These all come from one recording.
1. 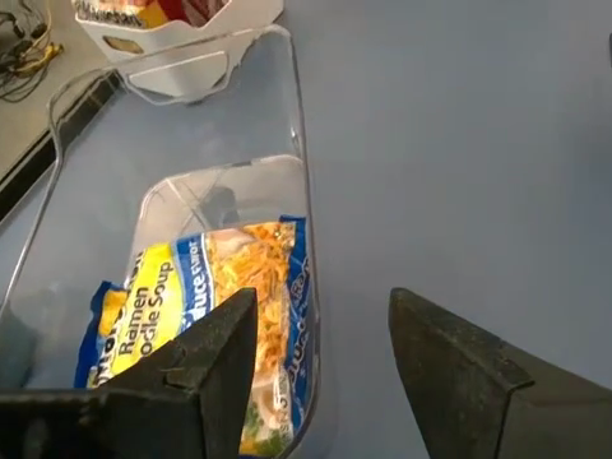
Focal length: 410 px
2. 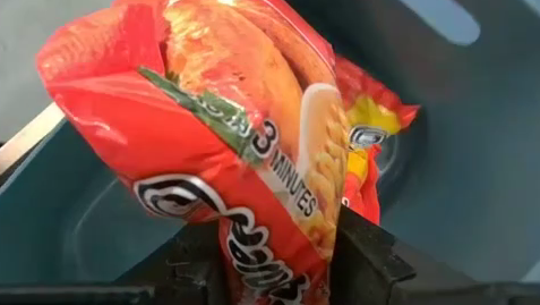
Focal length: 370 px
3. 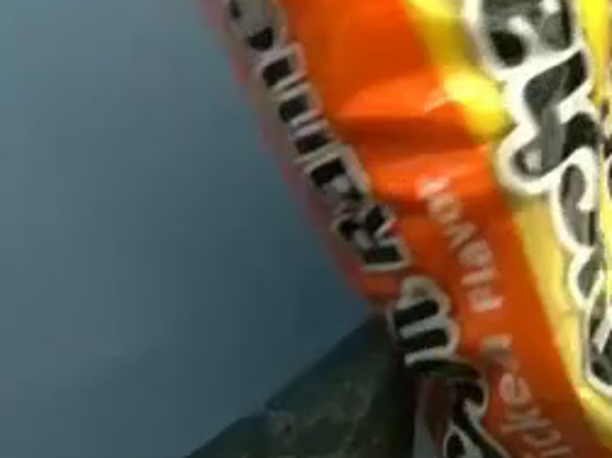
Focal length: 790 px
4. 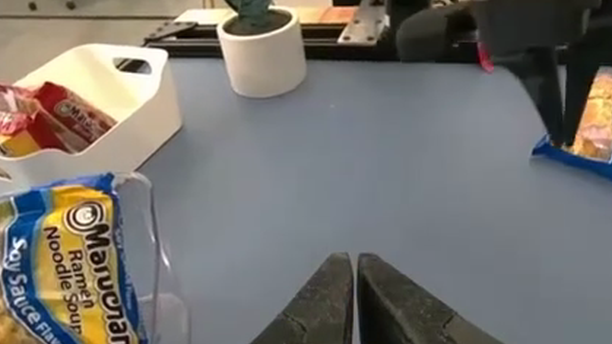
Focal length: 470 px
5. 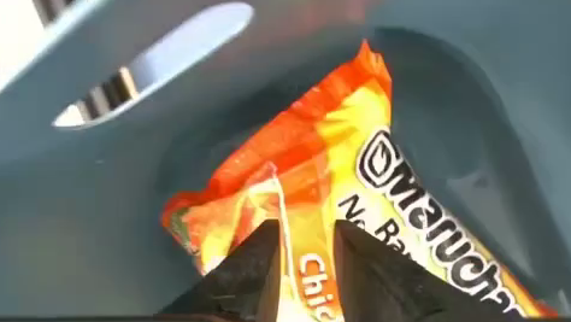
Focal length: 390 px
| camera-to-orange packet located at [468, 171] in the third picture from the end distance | 0.067 metres |
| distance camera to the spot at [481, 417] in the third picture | 0.079 metres |
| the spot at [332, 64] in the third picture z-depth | 0.069 metres |
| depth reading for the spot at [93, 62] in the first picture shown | 2.242 metres |
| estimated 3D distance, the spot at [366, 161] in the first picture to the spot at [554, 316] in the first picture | 0.163 metres |
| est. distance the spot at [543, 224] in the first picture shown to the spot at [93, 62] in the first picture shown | 2.562 metres |
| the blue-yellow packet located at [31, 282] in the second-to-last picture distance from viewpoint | 0.271 metres |
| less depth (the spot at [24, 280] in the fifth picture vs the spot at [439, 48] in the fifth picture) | the spot at [24, 280] in the fifth picture |
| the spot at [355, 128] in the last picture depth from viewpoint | 0.139 metres |
